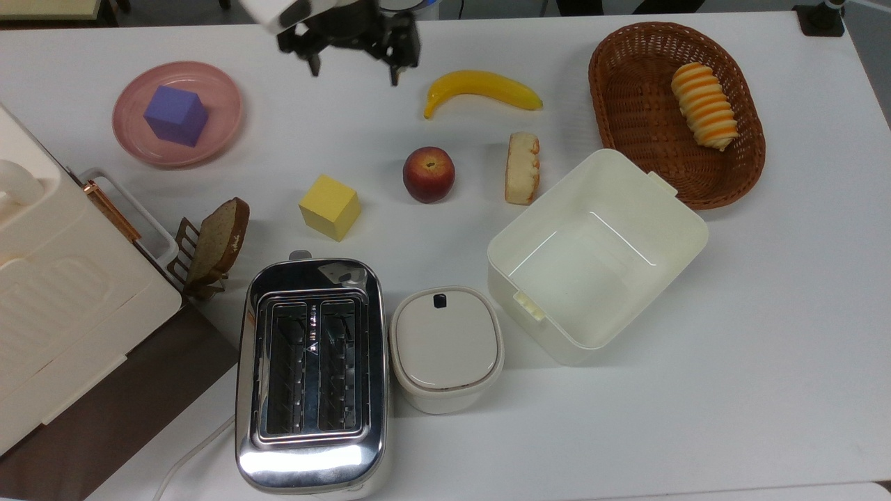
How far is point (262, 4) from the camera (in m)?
0.51
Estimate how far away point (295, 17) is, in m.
0.53
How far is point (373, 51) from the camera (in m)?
0.64
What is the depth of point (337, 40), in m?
0.64
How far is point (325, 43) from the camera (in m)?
0.64
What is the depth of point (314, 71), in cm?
70.5
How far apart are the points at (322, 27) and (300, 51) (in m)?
0.09
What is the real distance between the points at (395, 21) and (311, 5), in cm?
11.4
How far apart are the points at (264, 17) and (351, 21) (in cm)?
9.0
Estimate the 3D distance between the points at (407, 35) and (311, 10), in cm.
11.6
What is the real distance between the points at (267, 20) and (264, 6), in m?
0.01
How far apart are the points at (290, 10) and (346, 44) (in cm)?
13.2
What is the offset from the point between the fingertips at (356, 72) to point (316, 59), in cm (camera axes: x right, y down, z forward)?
-4.3, -1.0, -1.7
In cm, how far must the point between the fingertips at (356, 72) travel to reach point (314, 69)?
4.8
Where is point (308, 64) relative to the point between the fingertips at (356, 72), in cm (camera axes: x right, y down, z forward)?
-5.2, -0.4, -1.8
